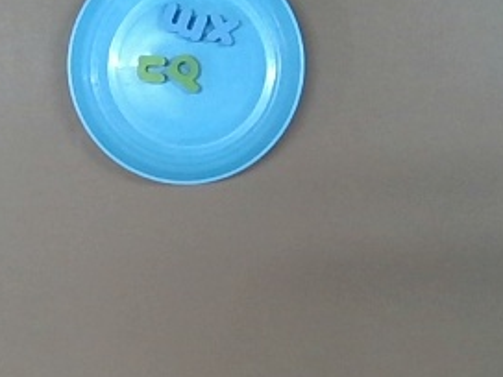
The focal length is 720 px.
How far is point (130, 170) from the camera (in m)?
0.64
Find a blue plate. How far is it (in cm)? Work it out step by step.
Pixel: (185, 47)
Edges: (69, 64), (304, 64)
Size in the image = 304 − 69 = 235 px
True size ≈ 19.9 cm
Distance from the camera = focal length × true size ÷ size in the image = 720 × 19.9 ÷ 235 = 61.0 cm
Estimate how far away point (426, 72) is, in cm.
62.1
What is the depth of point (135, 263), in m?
0.65
